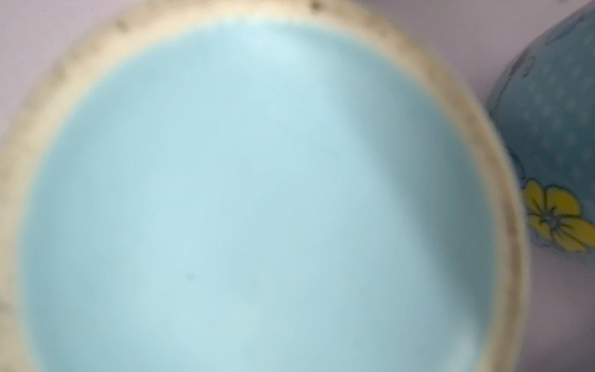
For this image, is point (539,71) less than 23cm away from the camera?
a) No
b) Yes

b)

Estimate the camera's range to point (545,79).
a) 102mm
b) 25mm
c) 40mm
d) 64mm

a)

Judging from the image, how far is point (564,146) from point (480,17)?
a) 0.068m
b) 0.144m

a)

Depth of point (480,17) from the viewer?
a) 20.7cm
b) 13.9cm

b)

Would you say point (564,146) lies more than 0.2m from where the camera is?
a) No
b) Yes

a)

